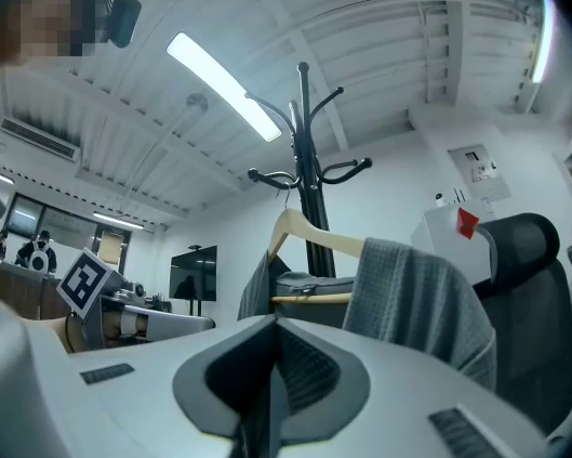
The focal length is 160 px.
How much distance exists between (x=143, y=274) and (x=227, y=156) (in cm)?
391.5

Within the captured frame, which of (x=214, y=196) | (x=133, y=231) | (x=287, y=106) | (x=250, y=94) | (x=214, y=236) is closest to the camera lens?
(x=250, y=94)

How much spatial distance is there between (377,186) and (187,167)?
2.551m

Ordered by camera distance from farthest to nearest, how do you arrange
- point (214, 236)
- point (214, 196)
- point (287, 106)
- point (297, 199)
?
point (214, 196) > point (214, 236) > point (297, 199) > point (287, 106)

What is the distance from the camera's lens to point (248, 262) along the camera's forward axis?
2060mm

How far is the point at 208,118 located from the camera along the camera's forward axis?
5.008 ft

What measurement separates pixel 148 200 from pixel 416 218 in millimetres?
4190

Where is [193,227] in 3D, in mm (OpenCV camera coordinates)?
(-1898, -37, 3036)

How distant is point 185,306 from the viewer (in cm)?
246.2

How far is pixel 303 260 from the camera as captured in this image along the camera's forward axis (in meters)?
1.724

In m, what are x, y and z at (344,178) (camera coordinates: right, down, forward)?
(0.119, -0.104, 0.321)

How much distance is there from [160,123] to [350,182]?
90.61 inches

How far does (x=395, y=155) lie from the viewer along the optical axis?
1.567 meters

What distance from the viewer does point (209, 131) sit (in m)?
1.692

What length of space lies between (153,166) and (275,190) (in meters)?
1.943

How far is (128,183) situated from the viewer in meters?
2.179

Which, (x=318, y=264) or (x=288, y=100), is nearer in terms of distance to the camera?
(x=318, y=264)

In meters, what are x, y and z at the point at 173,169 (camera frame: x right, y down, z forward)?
(-1.731, -0.953, 2.143)

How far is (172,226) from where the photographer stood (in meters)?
3.596

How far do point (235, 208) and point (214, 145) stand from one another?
100.0 centimetres

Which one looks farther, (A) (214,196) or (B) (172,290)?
(A) (214,196)

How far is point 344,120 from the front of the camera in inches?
66.72

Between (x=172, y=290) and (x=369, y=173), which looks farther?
(x=172, y=290)
